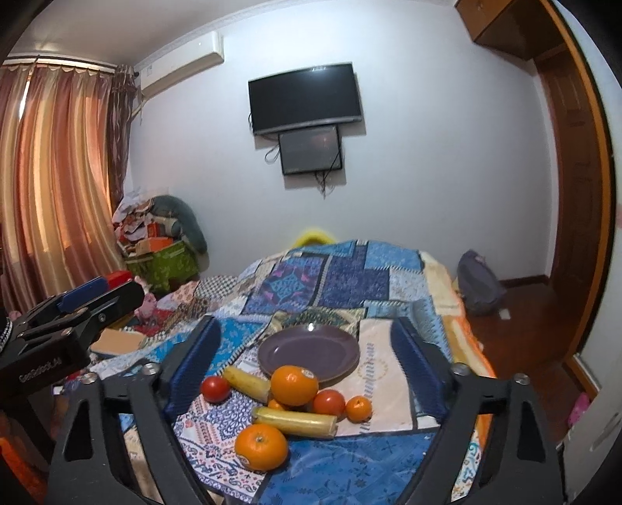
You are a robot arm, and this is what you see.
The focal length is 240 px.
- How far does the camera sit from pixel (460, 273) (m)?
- 1.5 metres from the camera.
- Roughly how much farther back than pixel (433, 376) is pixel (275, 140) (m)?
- Close to 1.4 metres.
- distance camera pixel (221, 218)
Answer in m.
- About 1.7 metres from the camera.
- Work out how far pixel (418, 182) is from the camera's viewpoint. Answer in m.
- The depth is 1.4 metres.
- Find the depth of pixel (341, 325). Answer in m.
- Estimated at 0.5 metres.
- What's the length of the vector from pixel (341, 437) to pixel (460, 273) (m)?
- Just about 1.6 metres.
